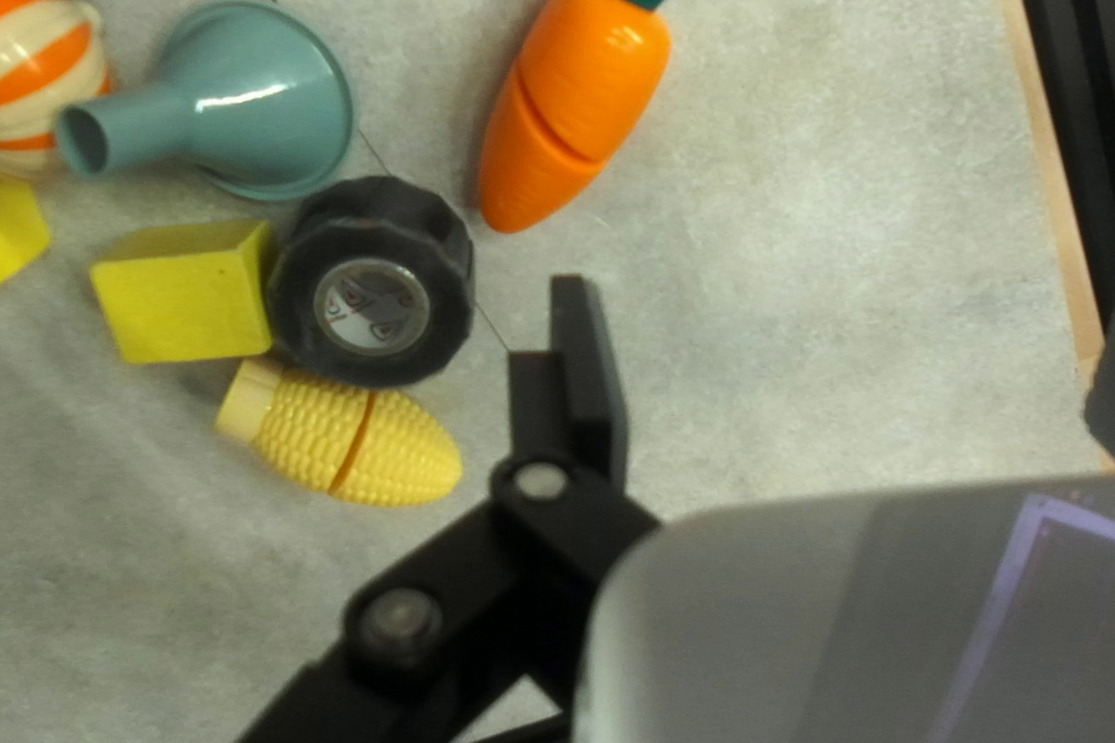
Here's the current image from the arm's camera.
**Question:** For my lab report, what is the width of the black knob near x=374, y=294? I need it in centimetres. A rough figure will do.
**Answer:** 5 centimetres

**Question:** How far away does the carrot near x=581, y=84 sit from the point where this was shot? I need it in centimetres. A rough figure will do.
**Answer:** 21 centimetres

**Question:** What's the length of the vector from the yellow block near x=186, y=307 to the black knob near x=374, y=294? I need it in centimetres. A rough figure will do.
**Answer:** 5 centimetres

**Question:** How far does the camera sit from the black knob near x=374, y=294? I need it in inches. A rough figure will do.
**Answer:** 10 inches

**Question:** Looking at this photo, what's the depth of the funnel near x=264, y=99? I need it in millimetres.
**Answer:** 223 millimetres

